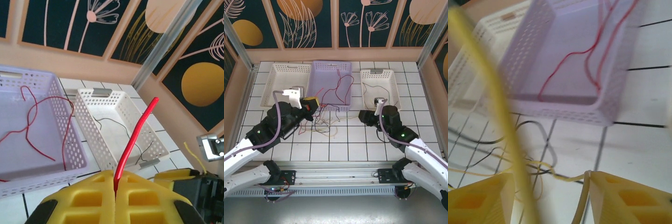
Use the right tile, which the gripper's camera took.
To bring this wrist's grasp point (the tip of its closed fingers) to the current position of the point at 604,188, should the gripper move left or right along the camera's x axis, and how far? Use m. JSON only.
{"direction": "right", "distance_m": 0.022}

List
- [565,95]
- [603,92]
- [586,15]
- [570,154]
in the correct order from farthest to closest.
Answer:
[586,15], [565,95], [570,154], [603,92]

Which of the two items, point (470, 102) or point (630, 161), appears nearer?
point (630, 161)

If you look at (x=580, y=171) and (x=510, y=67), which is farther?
(x=510, y=67)

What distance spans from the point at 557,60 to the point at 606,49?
0.374 feet

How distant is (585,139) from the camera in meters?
0.302

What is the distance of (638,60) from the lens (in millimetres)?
322

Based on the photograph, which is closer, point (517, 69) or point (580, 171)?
point (580, 171)

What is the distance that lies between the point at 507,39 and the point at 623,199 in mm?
634

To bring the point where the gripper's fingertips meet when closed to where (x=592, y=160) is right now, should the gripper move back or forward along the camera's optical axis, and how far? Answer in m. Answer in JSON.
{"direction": "forward", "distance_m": 0.187}

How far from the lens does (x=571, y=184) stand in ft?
0.911

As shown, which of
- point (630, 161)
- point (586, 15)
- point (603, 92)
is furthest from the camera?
point (586, 15)

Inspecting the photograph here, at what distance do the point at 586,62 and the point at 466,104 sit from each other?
0.385 meters

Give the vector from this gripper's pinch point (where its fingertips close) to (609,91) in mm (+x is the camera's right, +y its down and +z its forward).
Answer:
(69, -62, 154)

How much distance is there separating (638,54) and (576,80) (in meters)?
0.118

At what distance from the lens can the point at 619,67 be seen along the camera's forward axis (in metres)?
0.266

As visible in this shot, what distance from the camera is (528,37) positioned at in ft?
1.468

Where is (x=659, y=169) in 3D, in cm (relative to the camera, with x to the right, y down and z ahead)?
(12.3, 7.1, 23.4)

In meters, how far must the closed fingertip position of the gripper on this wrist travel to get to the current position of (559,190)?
0.208

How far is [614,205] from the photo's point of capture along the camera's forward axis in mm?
62

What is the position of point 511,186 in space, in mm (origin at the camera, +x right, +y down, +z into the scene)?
(-23, 36, 87)

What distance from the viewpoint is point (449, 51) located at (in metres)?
0.721

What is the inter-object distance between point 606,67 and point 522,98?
0.641ft

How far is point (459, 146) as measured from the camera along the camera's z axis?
1.522ft

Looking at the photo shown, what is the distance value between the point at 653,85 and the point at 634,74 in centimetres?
3.9

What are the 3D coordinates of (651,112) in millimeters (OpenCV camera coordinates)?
(130, 1, 271)

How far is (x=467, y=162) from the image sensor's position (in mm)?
422
